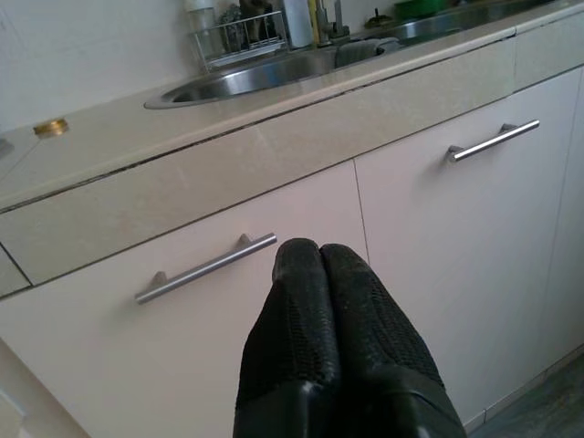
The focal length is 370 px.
Input: Give me the range from the camera to the point at (x=244, y=50).
A) 0.81 meters B) 0.21 meters C) 0.41 meters D) 1.61 meters
Output: A
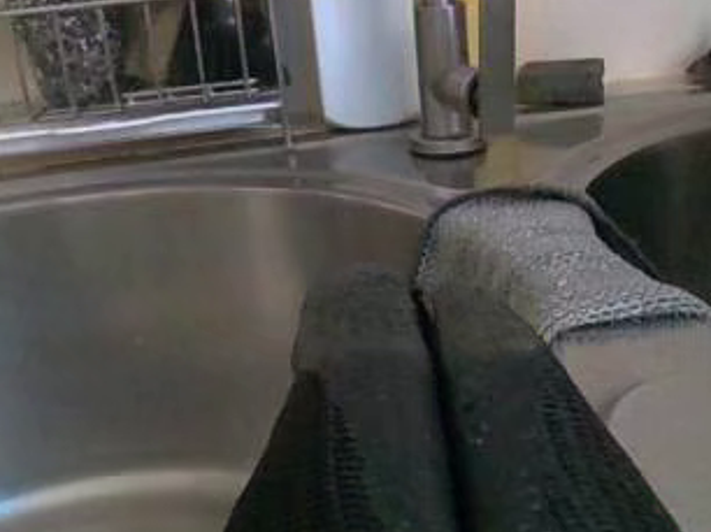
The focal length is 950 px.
Input: Give me the range from the camera to the point at (x=472, y=182).
A) 1.35 meters B) 0.42 meters C) 0.76 meters
Output: B
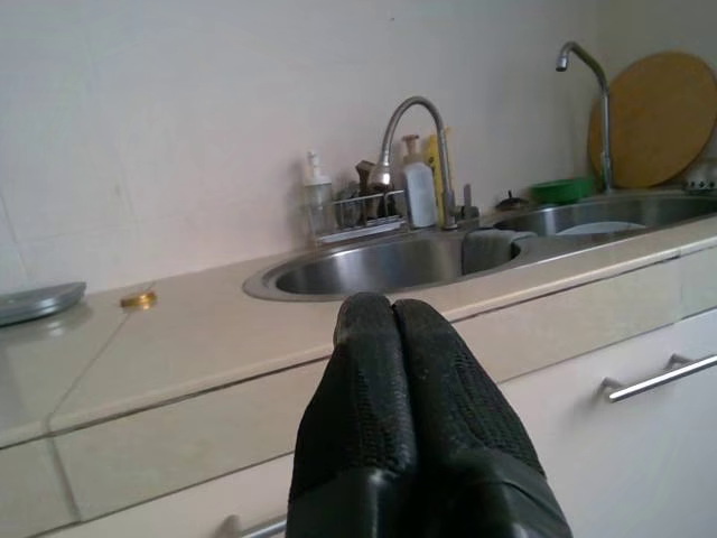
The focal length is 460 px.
Input: Give me the range from the camera to the point at (x=223, y=141).
A) 0.86 meters B) 0.61 meters
Output: A
